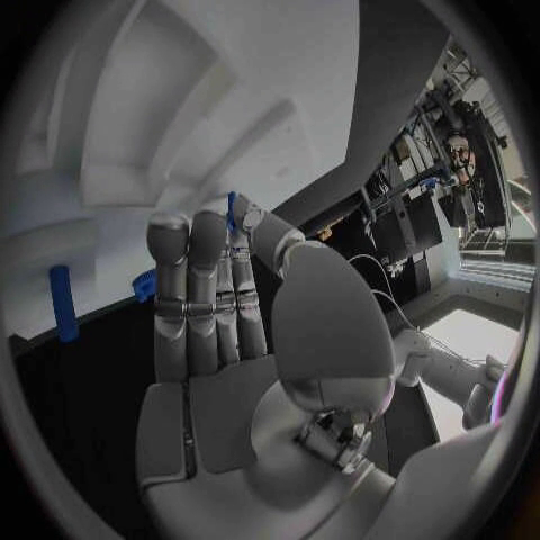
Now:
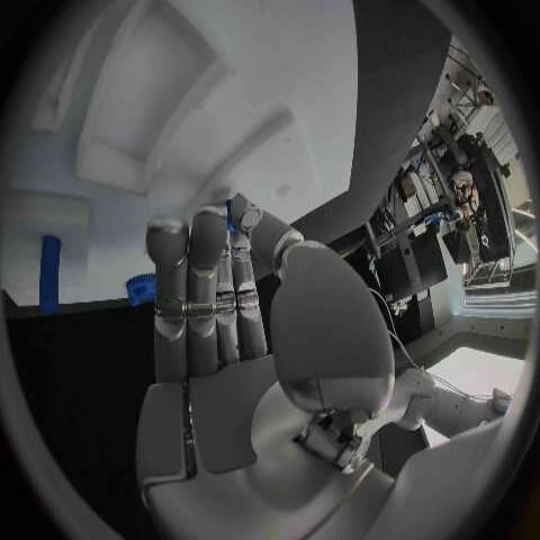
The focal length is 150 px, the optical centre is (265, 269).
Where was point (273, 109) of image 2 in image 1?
[275, 102]
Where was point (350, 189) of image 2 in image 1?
[346, 161]
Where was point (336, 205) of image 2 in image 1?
[332, 176]
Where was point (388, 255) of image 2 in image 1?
[384, 218]
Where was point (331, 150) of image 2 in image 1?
[329, 131]
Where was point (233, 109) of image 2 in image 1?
[235, 108]
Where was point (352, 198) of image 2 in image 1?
[348, 168]
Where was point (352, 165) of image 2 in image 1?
[349, 141]
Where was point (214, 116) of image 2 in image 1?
[215, 117]
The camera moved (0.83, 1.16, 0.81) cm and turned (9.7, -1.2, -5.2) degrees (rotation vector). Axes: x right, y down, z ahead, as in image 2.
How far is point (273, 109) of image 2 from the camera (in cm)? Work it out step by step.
Same point in image 1: (275, 102)
Lens distortion: too large to triangulate
Depth by eye ≈ 6.8 cm
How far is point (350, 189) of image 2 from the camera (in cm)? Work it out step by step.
Same point in image 1: (346, 161)
Lens distortion: too large to triangulate
Depth by eye ≈ 20.7 cm
